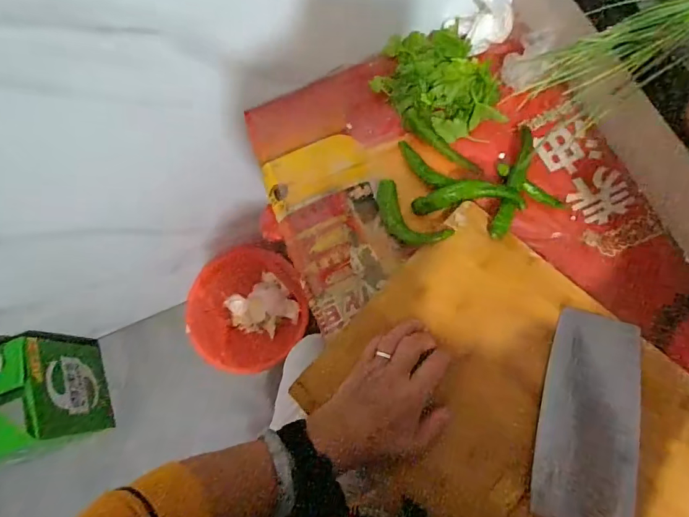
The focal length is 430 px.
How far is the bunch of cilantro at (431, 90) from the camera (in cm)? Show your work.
Edge pixels: (394, 37), (474, 129)
Real span ≈ 15.3 cm
Apparent span = √((474 − 394)² + (129 − 37)²) = 122 px
Distance = focal length × real span ÷ apparent span = 430 × 15.3 ÷ 122 = 53.9 cm
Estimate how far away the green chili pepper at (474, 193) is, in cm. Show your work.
Edge pixels: (411, 203), (520, 196)
Real span ≈ 12.3 cm
Apparent span = √((520 − 411)² + (203 − 196)²) = 109 px
Distance = focal length × real span ÷ apparent span = 430 × 12.3 ÷ 109 = 48.5 cm
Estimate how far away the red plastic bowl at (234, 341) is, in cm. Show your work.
Edge pixels: (246, 244), (246, 374)
Real span ≈ 29.1 cm
Apparent span = 374 − 244 = 130 px
Distance = focal length × real span ÷ apparent span = 430 × 29.1 ÷ 130 = 96.3 cm
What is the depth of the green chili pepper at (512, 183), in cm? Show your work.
Edge pixels: (530, 130), (499, 238)
Real span ≈ 12.8 cm
Apparent span = √((530 − 499)² + (238 − 130)²) = 112 px
Distance = focal length × real span ÷ apparent span = 430 × 12.8 ÷ 112 = 49.1 cm
